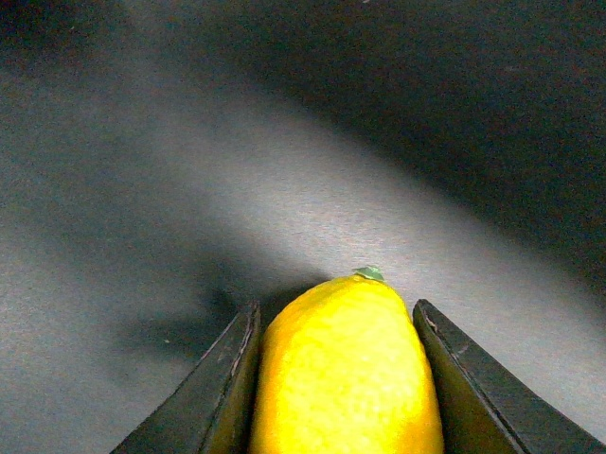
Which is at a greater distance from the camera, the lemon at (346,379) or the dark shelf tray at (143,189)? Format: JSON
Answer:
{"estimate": "dark shelf tray"}
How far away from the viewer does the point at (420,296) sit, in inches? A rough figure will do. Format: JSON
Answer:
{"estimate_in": 5}
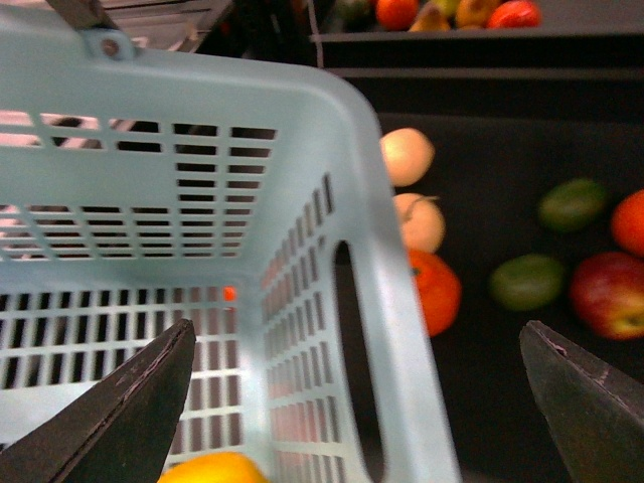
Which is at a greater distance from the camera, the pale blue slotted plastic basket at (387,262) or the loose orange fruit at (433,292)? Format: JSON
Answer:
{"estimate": "loose orange fruit"}
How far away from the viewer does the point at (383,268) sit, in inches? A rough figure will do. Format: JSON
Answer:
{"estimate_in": 7}
